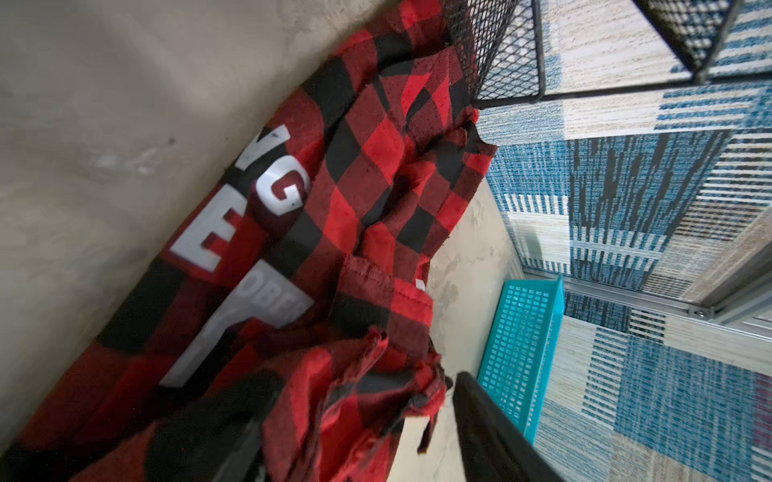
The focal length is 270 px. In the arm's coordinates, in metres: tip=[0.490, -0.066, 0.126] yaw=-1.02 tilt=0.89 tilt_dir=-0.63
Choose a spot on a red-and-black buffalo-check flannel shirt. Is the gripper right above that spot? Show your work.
Red-and-black buffalo-check flannel shirt: pixel (328, 378)
Where the gripper would land: (249, 313)
Gap right in the image ≈ 0.003 m
Gap up in the image ≈ -0.011 m
Image right, in the arm's axes = (cos(yaw), sin(yaw)) = (cos(-1.02), sin(-1.02)) = (0.523, -0.852)
Image up, in the arm's axes = (-sin(yaw), cos(yaw)) = (0.852, 0.523)
Move = gap right × image right + gap up × image up = 0.003 × (0.523, -0.852) + (-0.011) × (0.852, 0.523) = (-0.008, -0.008) m
New position = tip + move = (0.490, -0.066) + (-0.008, -0.008) = (0.482, -0.074) m
Length of the move = √((-0.008)² + (-0.008)²) = 0.011 m
Lined up (within 0.02 m)? 0.011 < 0.02, so yes
